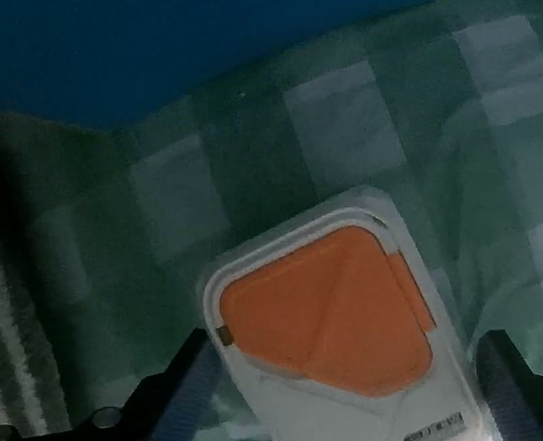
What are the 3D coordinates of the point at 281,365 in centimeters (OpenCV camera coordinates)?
(0.2, 4.1, 11.1)

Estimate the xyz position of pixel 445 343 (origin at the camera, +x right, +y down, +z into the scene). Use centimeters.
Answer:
(4.7, 3.4, 10.2)

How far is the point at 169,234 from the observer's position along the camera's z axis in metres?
0.15

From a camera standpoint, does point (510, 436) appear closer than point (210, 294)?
Yes

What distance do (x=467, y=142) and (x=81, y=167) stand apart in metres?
0.15

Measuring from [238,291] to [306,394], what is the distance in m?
0.04

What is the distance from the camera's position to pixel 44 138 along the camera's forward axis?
6.20 inches

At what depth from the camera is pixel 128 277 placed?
0.493ft

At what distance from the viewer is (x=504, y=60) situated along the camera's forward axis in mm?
118

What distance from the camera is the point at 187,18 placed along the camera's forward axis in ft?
0.29

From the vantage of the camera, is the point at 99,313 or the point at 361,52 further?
the point at 99,313

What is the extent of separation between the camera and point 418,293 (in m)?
0.10

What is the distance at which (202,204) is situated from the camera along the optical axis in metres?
0.14

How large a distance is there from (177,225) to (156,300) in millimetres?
30

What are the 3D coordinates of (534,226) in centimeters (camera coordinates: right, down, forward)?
(8.9, 0.2, 11.9)

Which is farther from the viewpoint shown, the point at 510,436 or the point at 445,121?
the point at 445,121

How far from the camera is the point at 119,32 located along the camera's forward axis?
3.26 inches

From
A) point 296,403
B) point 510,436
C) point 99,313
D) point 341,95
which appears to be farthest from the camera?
point 99,313

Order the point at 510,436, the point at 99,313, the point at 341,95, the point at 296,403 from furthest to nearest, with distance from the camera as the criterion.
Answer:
the point at 99,313
the point at 341,95
the point at 296,403
the point at 510,436

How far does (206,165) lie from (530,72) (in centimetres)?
12.0

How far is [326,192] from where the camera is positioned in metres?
0.13

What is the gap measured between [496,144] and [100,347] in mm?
171
